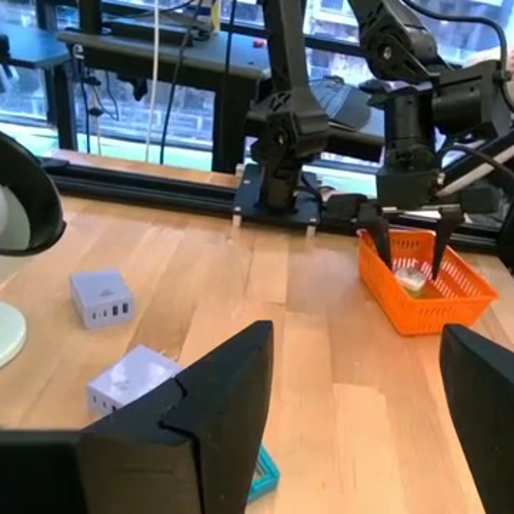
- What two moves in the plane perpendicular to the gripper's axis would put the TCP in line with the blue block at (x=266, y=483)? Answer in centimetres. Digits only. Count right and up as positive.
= (-4.2, -19.1)
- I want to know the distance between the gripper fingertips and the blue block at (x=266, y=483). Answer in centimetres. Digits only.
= 24.3
